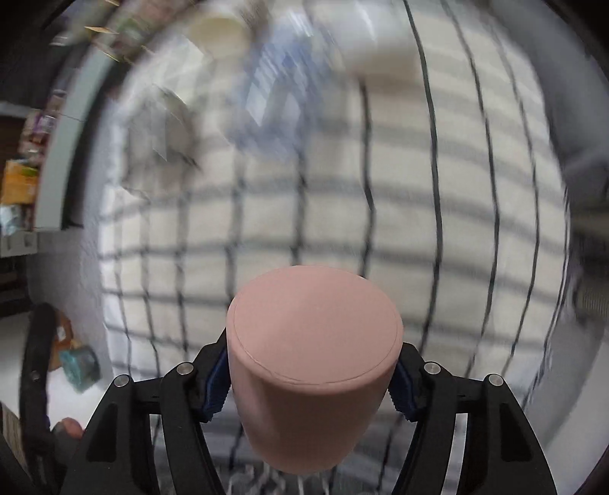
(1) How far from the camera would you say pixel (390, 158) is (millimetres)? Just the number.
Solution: 162
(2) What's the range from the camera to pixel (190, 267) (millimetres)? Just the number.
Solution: 202
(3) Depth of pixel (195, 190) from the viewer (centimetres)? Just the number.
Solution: 19.7
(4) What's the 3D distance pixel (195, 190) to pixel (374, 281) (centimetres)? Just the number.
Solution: 17.8
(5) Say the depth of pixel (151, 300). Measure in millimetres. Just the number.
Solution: 218
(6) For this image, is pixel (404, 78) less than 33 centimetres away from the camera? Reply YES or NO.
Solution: YES
